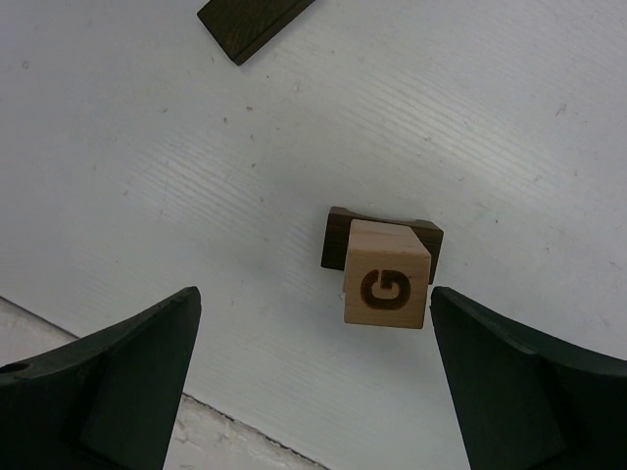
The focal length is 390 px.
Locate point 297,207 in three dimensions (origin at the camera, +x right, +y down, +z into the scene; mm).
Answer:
(-14, -20, 226)

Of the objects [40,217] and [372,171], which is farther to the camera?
[40,217]

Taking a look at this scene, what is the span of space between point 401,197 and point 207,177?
4.47 inches

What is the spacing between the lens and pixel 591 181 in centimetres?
20.9

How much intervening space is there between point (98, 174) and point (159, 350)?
167 mm

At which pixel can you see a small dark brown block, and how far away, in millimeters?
(338,230), 197 millimeters

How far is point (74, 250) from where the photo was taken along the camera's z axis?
0.243 meters

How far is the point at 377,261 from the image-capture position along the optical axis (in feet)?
0.446

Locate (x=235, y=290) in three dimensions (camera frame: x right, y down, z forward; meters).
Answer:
(-0.053, 0.031, 0.240)

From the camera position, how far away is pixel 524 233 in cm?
21.8

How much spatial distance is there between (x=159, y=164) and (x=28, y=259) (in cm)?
11.1

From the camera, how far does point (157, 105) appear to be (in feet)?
0.723

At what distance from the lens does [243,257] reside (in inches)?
9.26

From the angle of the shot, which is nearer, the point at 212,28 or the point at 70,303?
the point at 212,28

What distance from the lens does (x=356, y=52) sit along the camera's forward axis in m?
0.206

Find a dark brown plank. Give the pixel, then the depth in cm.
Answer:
(253, 18), 19.4 cm

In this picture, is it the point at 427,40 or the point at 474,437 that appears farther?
the point at 427,40

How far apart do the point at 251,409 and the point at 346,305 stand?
0.158 m

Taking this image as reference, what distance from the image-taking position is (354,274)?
13.7 cm
